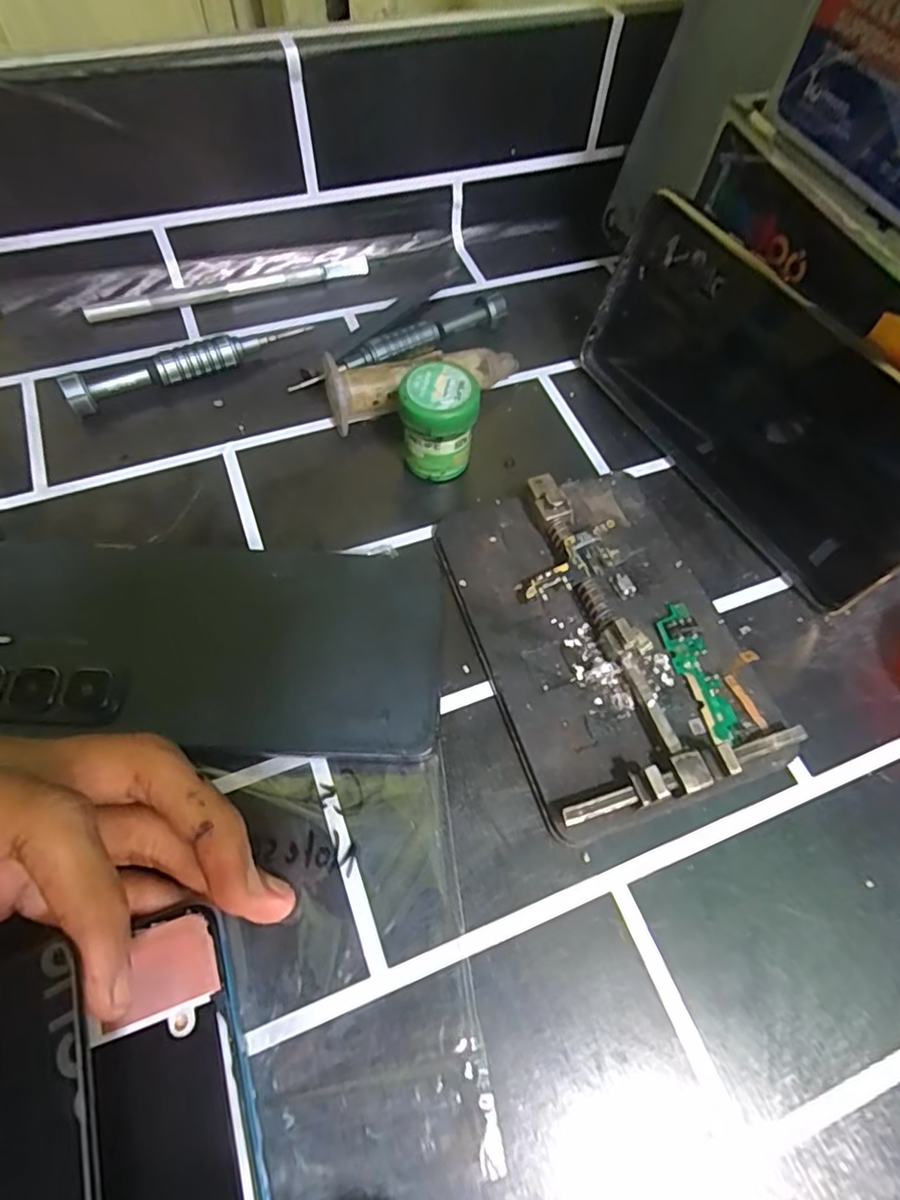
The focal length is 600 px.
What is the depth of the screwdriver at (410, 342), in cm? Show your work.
Edges: (288, 388), (506, 303)
Real size across the line of sight ≈ 11.1 cm
Size in the image = √((506 - 288)² + (388 - 303)²) = 234 px
Depth = focal length × real size / size in the image = 600 × 11.1 / 234 = 28.5 cm
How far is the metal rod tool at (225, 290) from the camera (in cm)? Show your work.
Edges: (84, 317), (367, 264)
Real size across the line of sight ≈ 14.7 cm
Size in the image = √((367 - 84)² + (317 - 264)²) = 288 px
Depth = focal length × real size / size in the image = 600 × 14.7 / 288 = 30.6 cm
